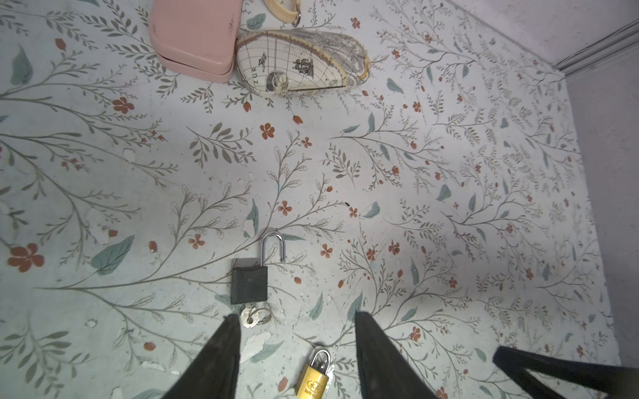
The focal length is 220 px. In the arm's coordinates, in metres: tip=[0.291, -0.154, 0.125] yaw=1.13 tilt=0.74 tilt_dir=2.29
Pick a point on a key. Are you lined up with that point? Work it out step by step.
Key: at (248, 317)
Where the gripper would land, going straight down: (254, 284)
Gap right in the image: about -0.004 m
Gap up in the image: about -0.027 m
Image right, in the arm's axes = (cos(yaw), sin(yaw)) = (cos(1.13), sin(1.13)) = (0.427, 0.904)
Image up, in the arm's axes = (-sin(yaw), cos(yaw)) = (-0.904, 0.427)
Move = gap right * image right + gap up * image up = -0.004 * (0.427, 0.904) + (-0.027) * (-0.904, 0.427) = (0.023, -0.015) m
Target = tip + move = (0.291, -0.154) + (0.023, -0.015) = (0.314, -0.169) m
Distance to move = sqrt(0.023^2 + (-0.015)^2) = 0.027 m
Lined up (within 0.02 m)? 0.027 >= 0.02, so no
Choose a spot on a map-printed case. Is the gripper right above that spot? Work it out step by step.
Map-printed case: at (301, 62)
Where the gripper would land, going straight down: (254, 284)
Gap right in the image: about 0.034 m
Gap up in the image: about 0.201 m
Image right, in the arm's axes = (cos(yaw), sin(yaw)) = (cos(1.13), sin(1.13)) = (0.427, 0.904)
Image up, in the arm's axes = (-sin(yaw), cos(yaw)) = (-0.904, 0.427)
Move = gap right * image right + gap up * image up = 0.034 * (0.427, 0.904) + 0.201 * (-0.904, 0.427) = (-0.167, 0.117) m
Target = tip + move = (0.291, -0.154) + (-0.167, 0.117) = (0.124, -0.037) m
Distance to move = sqrt((-0.167)^2 + 0.117^2) = 0.204 m
Lined up (within 0.02 m)? 0.204 >= 0.02, so no
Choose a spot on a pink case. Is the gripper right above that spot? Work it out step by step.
Pink case: at (193, 34)
Where the gripper would land, going straight down: (254, 284)
Gap right in the image: about -0.064 m
Gap up in the image: about 0.203 m
Image right, in the arm's axes = (cos(yaw), sin(yaw)) = (cos(1.13), sin(1.13)) = (0.427, 0.904)
Image up, in the arm's axes = (-sin(yaw), cos(yaw)) = (-0.904, 0.427)
Move = gap right * image right + gap up * image up = -0.064 * (0.427, 0.904) + 0.203 * (-0.904, 0.427) = (-0.211, 0.029) m
Target = tip + move = (0.291, -0.154) + (-0.211, 0.029) = (0.080, -0.125) m
Distance to move = sqrt((-0.211)^2 + 0.029^2) = 0.213 m
Lined up (within 0.02 m)? 0.213 >= 0.02, so no
